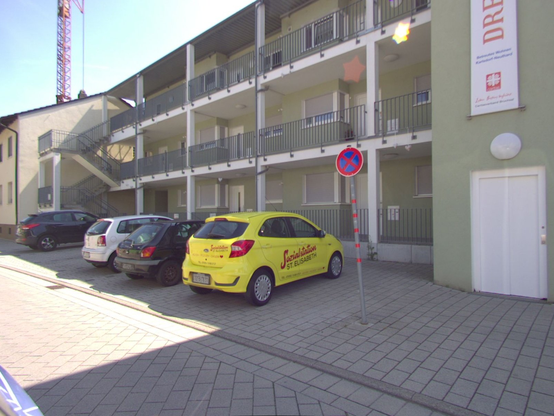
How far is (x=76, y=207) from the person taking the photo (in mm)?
20873

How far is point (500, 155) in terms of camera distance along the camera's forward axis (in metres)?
6.15

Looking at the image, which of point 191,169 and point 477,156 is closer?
point 477,156

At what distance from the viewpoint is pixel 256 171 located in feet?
42.7

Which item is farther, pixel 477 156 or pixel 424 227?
pixel 424 227

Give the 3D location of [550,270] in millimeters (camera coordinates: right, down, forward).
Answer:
(4601, 1026, 5817)

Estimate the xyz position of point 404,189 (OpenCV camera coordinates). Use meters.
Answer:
(4.33, -0.61, 11.68)

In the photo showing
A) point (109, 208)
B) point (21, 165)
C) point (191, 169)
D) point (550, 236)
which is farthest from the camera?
point (109, 208)

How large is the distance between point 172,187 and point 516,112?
17.8 metres

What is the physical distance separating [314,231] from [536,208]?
394 cm

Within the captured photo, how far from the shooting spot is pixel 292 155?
12.0 m

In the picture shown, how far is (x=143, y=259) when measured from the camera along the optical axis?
23.4ft

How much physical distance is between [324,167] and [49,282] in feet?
30.3

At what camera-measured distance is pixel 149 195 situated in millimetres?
23595

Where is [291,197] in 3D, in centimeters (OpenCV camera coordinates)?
(59, -43, 1409)

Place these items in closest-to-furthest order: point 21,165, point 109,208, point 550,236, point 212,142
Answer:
point 550,236 < point 212,142 < point 21,165 < point 109,208

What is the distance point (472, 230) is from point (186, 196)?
50.8 feet

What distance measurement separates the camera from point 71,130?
22325 mm

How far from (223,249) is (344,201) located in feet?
27.3

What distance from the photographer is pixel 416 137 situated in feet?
30.0

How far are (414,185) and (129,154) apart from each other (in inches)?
814

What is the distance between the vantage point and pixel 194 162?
1628cm
